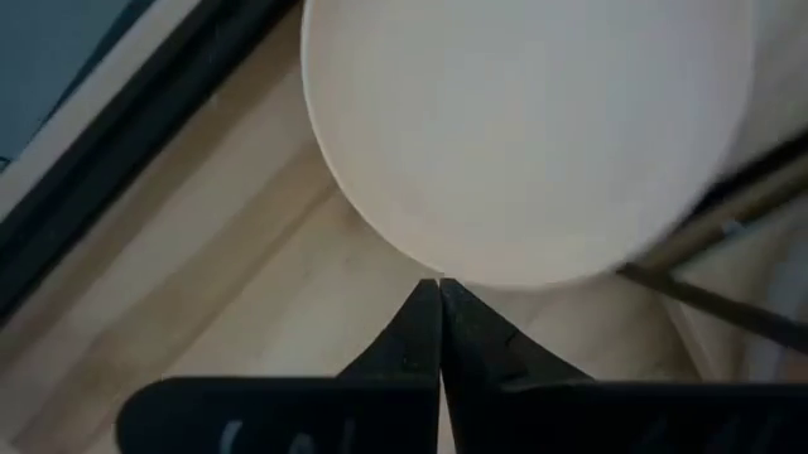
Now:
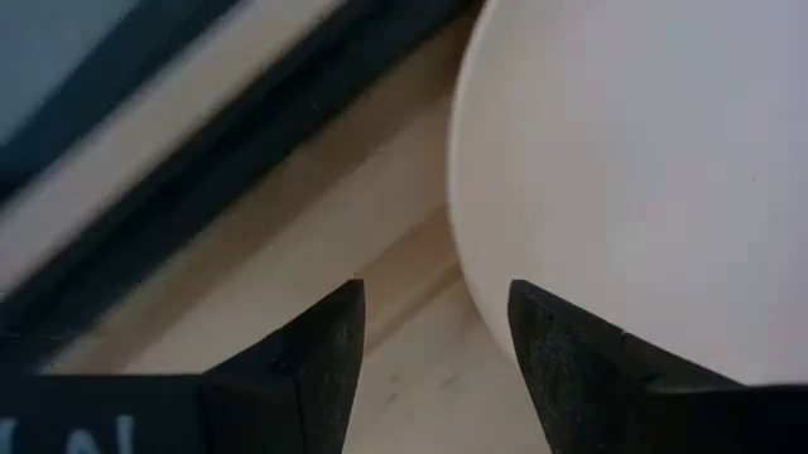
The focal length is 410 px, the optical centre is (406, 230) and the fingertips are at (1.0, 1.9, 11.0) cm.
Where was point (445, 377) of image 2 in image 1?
[343, 258]
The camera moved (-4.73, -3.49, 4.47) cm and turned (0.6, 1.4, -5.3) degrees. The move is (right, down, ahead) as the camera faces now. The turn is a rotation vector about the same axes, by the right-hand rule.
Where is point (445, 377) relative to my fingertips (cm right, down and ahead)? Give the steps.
Same point in image 1: (343, 258)
Lens distortion: small
Without the rotation = (343, 258) rotated by (-0.6, -1.4, 5.3) degrees = (330, 256)
Shift in y = 256 - 377 = -121 px
Pixels from centre = 256 - 230 = 26 px
Depth = (focal length * move down - pixels from centre * move ahead) / shift = (410 * (-3.49) - 26 * 4.47) / (-121) = (-1430.9 - 116.22) / (-121) = -1547.12 / (-121) = 12.8 cm
Right of the camera = (x - centre x) * depth / focal length = (445 - 406) * 12.8 / 410 = 1.2 cm
Down from the camera = (y - centre y) * depth / focal length = (377 - 230) * 12.8 / 410 = 4.6 cm
Offset = (right, down, depth) - fingertips = (1.2, 4.6, 12.8) - (1.0, 1.9, 11.0) = (0.2, 2.7, 1.8) cm
Would the fingertips close on that exact spot? no
